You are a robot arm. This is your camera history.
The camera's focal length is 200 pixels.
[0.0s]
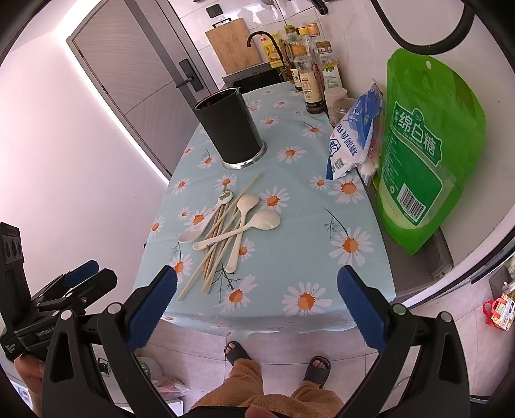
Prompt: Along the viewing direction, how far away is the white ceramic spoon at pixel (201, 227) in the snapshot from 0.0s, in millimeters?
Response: 374 mm

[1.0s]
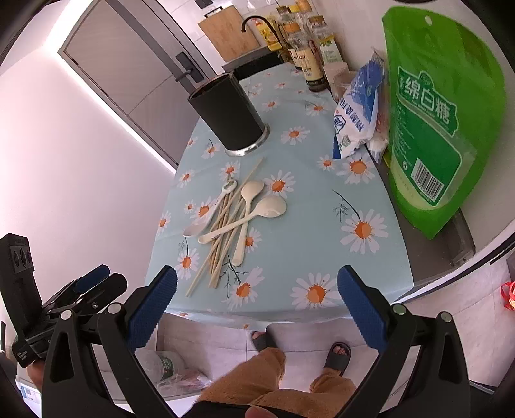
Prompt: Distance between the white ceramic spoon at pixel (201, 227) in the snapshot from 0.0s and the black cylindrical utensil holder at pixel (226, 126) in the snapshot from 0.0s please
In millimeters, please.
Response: 208 mm

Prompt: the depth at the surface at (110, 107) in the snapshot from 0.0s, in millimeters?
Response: 1203 mm

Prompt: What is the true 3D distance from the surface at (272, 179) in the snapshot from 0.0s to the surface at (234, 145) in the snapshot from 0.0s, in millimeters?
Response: 116 mm

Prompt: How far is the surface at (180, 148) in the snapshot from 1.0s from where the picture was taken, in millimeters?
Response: 1708 mm

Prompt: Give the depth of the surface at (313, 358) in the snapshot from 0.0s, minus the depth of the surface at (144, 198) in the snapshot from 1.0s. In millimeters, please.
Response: -761 mm

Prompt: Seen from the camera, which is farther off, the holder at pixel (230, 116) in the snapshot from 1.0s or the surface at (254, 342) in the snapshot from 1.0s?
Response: The surface at (254, 342) in the snapshot from 1.0s

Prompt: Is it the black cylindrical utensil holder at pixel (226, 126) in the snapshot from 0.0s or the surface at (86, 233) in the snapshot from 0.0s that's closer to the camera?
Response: The black cylindrical utensil holder at pixel (226, 126) in the snapshot from 0.0s

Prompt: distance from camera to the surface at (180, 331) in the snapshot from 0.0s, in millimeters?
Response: 1165 mm

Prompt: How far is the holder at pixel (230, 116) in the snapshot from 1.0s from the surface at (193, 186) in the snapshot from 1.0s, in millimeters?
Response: 192 mm

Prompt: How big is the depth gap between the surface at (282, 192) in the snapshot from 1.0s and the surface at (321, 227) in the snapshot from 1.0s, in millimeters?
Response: 63 mm

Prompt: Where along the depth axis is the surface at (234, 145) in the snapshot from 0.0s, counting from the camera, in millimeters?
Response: 409 mm

